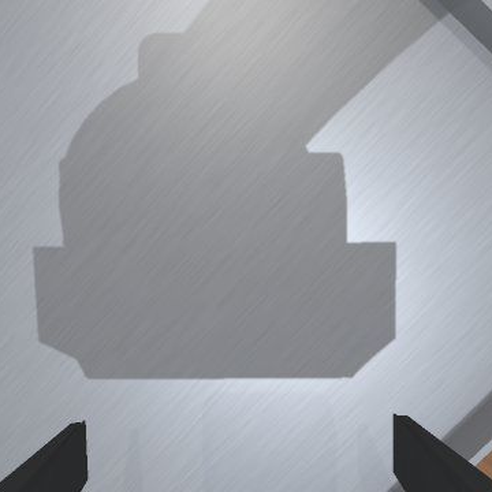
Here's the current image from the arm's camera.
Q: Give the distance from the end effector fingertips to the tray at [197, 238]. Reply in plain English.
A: About 7.1 cm straight-line.
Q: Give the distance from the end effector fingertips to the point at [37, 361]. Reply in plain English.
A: About 9.0 cm straight-line.
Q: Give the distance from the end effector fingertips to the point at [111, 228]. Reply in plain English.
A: About 8.6 cm straight-line.
